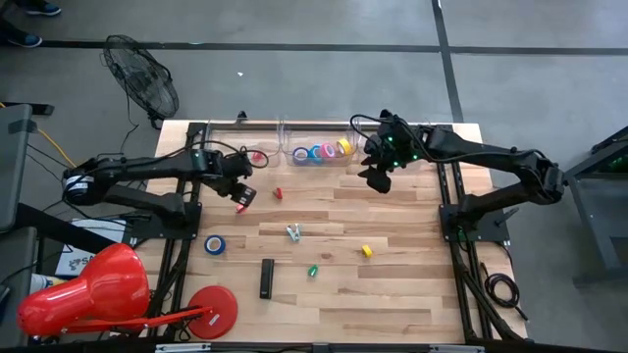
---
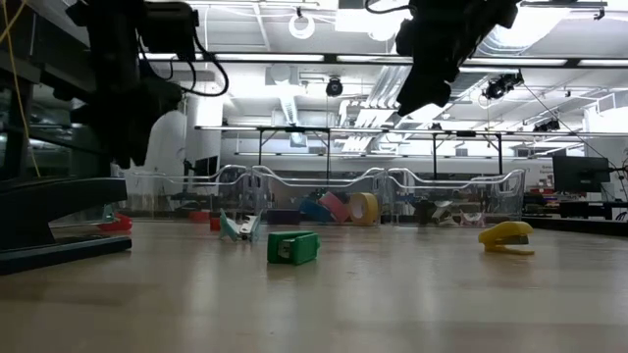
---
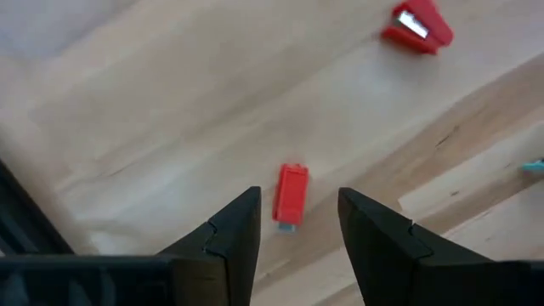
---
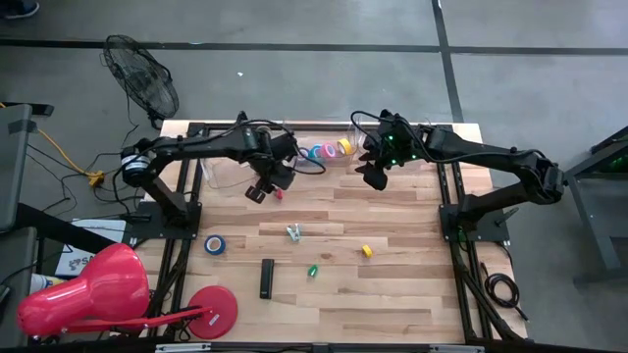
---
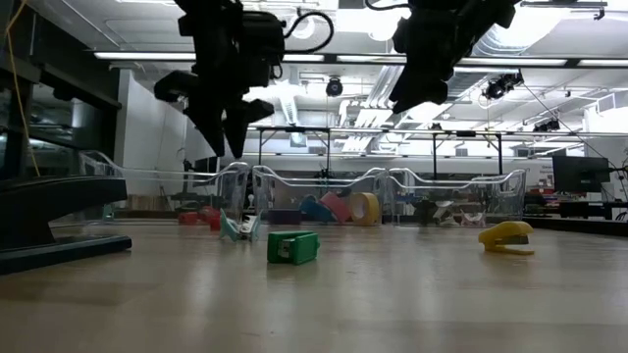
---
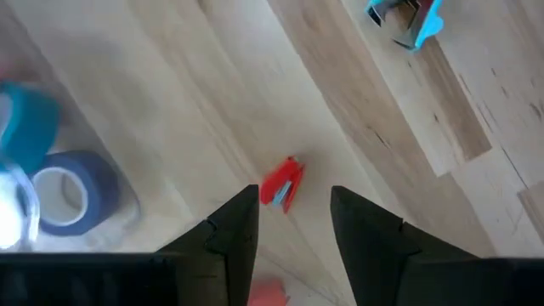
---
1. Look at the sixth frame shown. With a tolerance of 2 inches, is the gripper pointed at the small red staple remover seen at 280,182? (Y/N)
Y
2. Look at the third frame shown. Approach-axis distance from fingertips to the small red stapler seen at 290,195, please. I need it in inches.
2.5 inches
